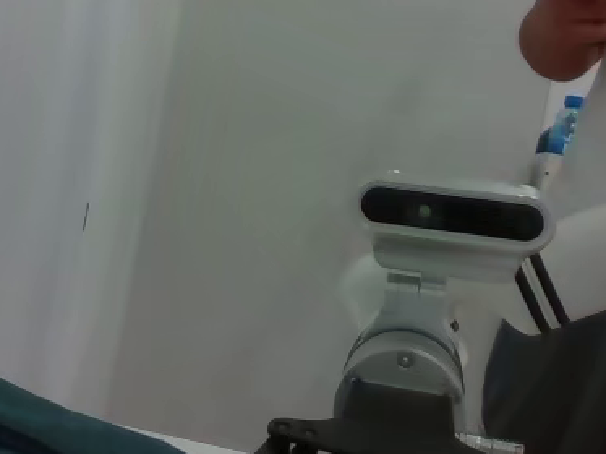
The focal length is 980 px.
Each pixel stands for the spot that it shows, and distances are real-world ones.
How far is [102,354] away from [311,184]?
480 mm

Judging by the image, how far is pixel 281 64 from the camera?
1789mm

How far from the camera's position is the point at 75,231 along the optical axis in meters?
1.395

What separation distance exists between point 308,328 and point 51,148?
0.726 m

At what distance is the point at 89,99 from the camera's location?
133.2 centimetres

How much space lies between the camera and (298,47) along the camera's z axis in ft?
5.866

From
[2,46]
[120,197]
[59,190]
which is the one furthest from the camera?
[120,197]

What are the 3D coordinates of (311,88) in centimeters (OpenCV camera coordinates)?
(1.6, -25.3, 179.3)

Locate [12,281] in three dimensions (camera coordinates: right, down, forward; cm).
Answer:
(-35.3, 6.6, 118.5)

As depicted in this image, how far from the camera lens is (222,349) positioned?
1.808m

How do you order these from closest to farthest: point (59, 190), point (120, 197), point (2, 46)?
point (2, 46) < point (59, 190) < point (120, 197)

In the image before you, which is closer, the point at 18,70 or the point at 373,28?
the point at 18,70

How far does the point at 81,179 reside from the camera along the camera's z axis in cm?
136.8

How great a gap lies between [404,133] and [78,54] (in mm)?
730

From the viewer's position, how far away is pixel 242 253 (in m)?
1.799

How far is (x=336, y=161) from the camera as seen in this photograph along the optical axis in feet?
5.901

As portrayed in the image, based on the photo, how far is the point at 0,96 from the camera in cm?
102.7

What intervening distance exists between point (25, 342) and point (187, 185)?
57.7cm

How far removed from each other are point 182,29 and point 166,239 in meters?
0.381

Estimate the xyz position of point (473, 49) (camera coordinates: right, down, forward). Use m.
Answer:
(0.308, -0.321, 1.800)

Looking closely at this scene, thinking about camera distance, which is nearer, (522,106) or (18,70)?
(18,70)

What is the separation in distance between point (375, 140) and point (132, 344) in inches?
22.90

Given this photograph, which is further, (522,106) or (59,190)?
(522,106)
